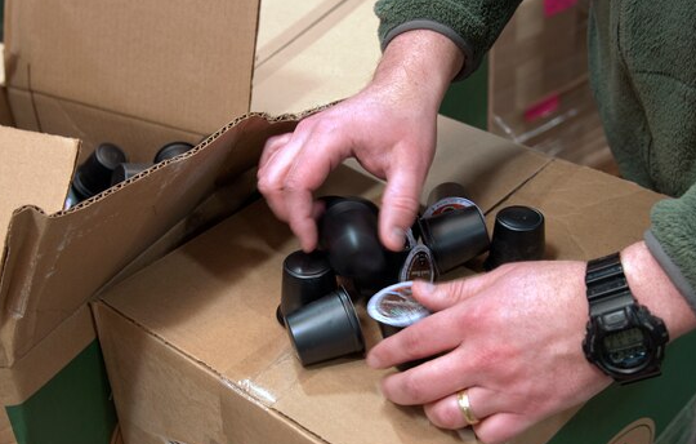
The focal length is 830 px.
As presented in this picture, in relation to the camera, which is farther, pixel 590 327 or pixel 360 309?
pixel 360 309

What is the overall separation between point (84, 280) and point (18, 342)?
0.23 ft

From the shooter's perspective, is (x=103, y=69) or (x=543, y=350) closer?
(x=543, y=350)

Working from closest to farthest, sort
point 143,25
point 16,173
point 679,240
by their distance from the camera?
point 679,240 < point 16,173 < point 143,25

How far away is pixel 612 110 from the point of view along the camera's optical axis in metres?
0.90

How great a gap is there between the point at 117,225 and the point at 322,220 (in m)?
0.17

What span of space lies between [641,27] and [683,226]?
0.91 ft

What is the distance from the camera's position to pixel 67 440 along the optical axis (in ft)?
2.40

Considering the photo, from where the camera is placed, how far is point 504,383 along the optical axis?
571 mm

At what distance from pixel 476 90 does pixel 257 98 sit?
0.32 metres

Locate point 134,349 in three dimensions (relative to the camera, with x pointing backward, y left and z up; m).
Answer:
(-0.71, 0.18, -0.11)

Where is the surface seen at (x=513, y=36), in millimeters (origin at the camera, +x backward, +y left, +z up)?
(-1694, -339, 379)

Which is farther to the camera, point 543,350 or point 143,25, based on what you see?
point 143,25

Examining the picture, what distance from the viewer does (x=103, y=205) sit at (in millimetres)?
609

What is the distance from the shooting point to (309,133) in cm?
73

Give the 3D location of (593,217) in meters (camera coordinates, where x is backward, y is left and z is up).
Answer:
(-0.77, -0.23, 0.00)

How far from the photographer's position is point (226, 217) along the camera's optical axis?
2.69ft

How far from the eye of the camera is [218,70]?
857mm

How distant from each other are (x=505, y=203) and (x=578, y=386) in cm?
26

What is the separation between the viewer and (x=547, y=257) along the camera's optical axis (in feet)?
2.37

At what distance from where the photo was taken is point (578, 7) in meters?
1.86

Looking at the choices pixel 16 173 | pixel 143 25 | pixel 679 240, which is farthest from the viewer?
pixel 143 25

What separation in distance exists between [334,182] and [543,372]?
0.34 m
